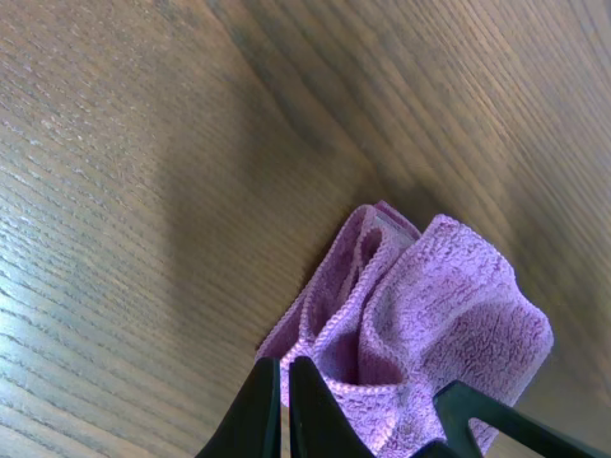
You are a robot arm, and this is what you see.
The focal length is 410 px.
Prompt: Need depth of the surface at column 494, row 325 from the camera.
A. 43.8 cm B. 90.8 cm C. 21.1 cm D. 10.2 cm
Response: C

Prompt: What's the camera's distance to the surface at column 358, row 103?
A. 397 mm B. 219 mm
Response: B

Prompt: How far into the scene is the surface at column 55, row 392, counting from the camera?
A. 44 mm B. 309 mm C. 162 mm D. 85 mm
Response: C

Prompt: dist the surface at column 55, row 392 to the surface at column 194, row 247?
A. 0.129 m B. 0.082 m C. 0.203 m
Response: B

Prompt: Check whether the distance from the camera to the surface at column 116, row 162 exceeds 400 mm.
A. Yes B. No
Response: B

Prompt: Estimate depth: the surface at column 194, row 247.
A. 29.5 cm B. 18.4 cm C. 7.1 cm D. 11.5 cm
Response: B

